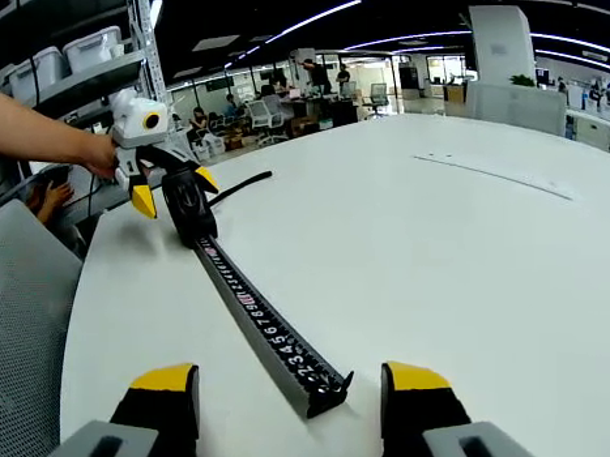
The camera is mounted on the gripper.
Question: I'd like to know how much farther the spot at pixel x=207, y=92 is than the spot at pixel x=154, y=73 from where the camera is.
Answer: Approx. 14.7ft.

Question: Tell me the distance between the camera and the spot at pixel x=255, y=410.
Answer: Approx. 0.4ft.

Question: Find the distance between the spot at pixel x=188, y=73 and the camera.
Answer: Approx. 16.8ft.

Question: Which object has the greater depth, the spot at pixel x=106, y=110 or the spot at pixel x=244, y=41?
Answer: The spot at pixel x=244, y=41.

